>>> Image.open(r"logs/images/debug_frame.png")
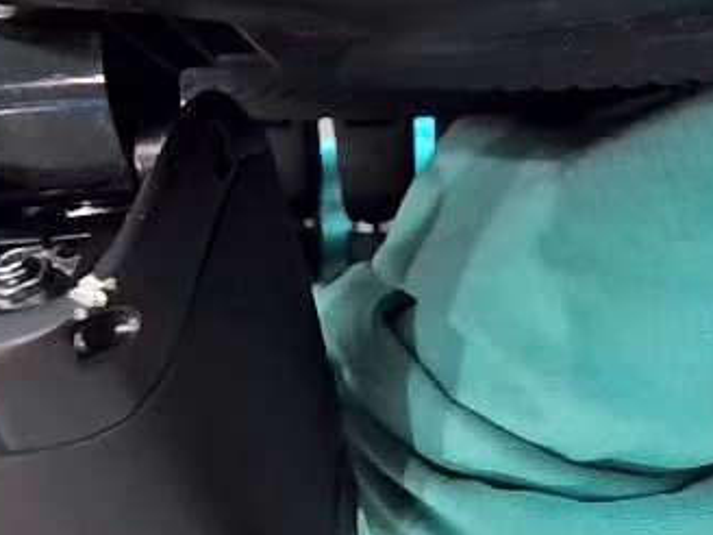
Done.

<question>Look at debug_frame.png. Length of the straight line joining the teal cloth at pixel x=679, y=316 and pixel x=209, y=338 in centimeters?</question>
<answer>5.2 cm.</answer>
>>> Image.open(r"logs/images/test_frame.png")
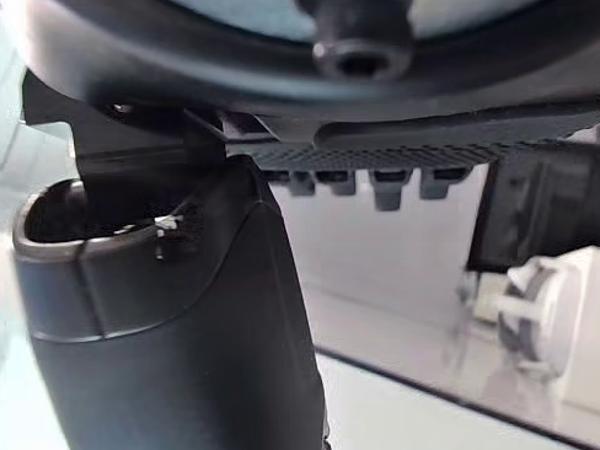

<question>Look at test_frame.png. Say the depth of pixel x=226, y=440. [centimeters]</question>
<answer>6.2 cm.</answer>
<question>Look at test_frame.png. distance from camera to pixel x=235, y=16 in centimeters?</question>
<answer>4.6 cm.</answer>
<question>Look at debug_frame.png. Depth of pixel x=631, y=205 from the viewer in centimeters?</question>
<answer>7.0 cm.</answer>
